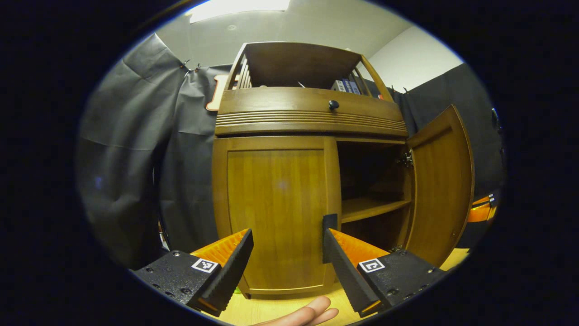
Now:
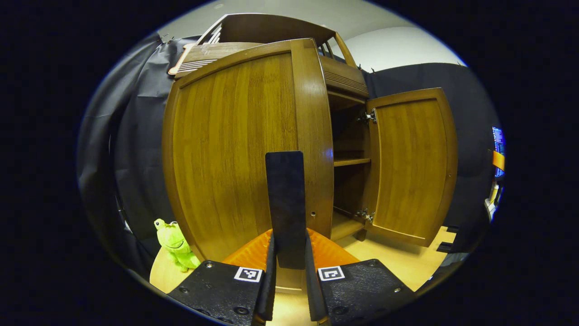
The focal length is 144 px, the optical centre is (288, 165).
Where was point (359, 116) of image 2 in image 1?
[399, 157]
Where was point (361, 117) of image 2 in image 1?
[401, 159]
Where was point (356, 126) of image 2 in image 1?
[397, 166]
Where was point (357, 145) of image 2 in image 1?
[398, 187]
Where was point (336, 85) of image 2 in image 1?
[376, 131]
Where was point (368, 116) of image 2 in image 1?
[408, 157]
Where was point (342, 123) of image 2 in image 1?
[383, 163]
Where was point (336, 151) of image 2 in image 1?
[377, 192]
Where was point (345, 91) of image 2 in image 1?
[385, 136]
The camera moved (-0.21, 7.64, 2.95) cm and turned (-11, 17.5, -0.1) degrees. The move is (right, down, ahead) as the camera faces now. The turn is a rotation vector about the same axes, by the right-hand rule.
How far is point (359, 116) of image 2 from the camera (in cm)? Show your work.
Same point in image 1: (399, 157)
Lens distortion: too large to triangulate
Estimated depth ≈ 41.0 cm
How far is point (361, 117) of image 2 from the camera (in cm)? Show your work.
Same point in image 1: (401, 159)
Lens distortion: too large to triangulate
Estimated depth ≈ 40.2 cm
